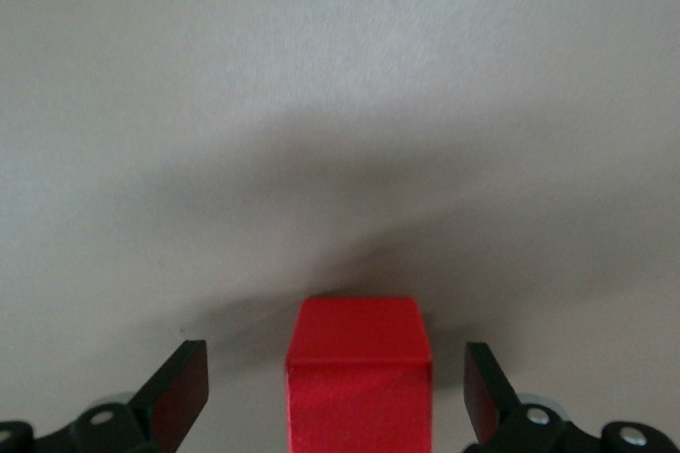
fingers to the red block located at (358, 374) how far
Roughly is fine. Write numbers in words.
Three centimetres.
